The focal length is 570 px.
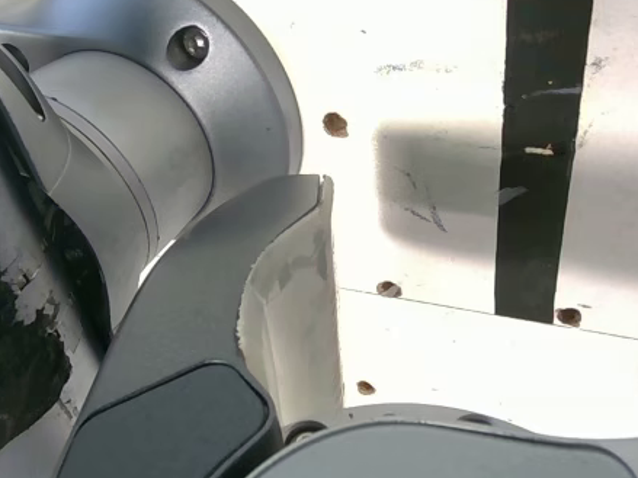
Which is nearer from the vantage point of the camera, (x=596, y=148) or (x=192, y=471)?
(x=192, y=471)

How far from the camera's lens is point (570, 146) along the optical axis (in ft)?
0.53

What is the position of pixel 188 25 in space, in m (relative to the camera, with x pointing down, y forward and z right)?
(-0.064, 0.169, -0.039)

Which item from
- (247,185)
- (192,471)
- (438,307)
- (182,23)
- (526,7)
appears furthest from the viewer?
(438,307)

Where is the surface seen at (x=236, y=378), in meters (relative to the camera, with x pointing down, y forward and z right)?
(0.018, 0.072, -0.010)

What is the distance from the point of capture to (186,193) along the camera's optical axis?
176 mm

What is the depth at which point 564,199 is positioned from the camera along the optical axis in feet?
0.56

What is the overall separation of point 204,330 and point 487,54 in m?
0.12

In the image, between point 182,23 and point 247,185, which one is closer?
point 182,23

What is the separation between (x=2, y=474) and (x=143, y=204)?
0.243 ft

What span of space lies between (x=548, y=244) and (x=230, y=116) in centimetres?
11.0

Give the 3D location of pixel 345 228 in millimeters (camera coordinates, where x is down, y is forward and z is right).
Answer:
(-4, 212, 10)

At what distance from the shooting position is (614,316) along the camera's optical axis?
0.19m

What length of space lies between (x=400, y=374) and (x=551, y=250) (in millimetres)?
97

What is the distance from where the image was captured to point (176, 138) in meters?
0.17

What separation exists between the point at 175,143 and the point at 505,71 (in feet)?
0.32

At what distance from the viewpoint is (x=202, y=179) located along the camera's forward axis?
183 millimetres

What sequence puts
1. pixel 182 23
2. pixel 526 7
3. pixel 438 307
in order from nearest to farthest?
pixel 526 7
pixel 182 23
pixel 438 307

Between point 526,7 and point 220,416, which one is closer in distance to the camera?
point 220,416

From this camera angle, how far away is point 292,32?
172 millimetres

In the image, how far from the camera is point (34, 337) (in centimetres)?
12.8

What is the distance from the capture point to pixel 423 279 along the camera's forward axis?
21.3 cm
